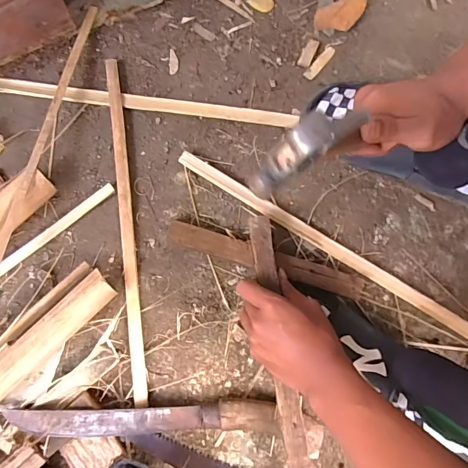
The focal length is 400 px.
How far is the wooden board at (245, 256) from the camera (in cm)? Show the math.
Edges: (169, 231), (362, 289)
Real size ≈ 25.2 cm
Size in pixels = √((362 − 169)² + (289 − 231)²) = 202 px
Depth = focal length × real size / size in pixels = 400 × 25.2 / 202 = 49.9 cm
